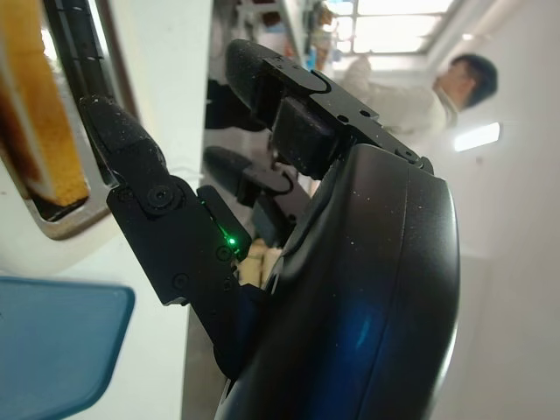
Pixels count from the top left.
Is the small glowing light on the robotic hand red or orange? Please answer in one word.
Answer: Green
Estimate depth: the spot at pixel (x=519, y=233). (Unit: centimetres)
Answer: Measured from the camera, the spot at pixel (x=519, y=233) is 289.2 centimetres away.
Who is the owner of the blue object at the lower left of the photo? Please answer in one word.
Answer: Unknown
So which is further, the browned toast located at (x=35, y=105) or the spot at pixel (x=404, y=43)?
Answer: Of the two, the browned toast located at (x=35, y=105) and the spot at pixel (x=404, y=43), the farther is the spot at pixel (x=404, y=43).
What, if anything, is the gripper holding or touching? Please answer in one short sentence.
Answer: The gripper does not appear to be holding or touching anything.
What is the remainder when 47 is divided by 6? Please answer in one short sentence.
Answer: The remainder is 5.
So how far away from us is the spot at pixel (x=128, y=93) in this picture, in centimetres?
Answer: From the viewpoint of this photo, the spot at pixel (x=128, y=93) is 18.1 centimetres away.
